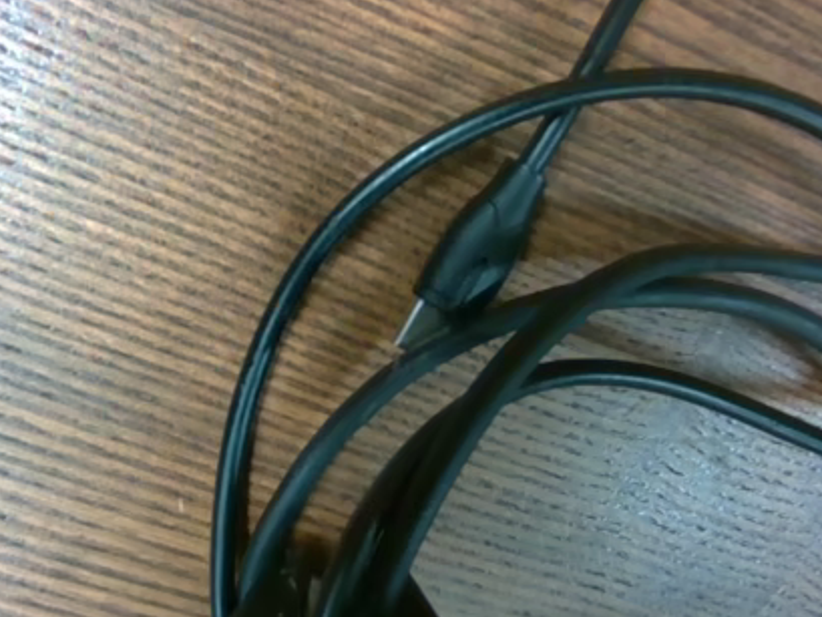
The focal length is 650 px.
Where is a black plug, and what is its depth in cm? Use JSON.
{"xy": [471, 264], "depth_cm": 8.7}
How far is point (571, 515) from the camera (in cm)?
10.3
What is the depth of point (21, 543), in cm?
9.0
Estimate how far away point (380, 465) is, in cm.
9.6
